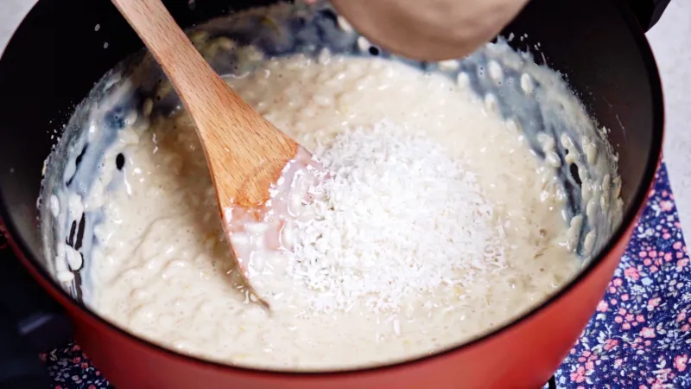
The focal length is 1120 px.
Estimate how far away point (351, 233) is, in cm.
41.4
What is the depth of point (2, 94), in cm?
37.4
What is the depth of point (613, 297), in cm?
42.2
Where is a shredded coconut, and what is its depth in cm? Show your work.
Position in the image: (390, 221)
Opposite edges: (292, 245), (489, 204)
Size in the image = sqrt((489 - 292)^2 + (245 - 204)^2) = 201 px
True size: about 7.6 cm
Distance from the camera = focal length * true size / size in the image = 1120 * 7.6 / 201 = 42.3 cm
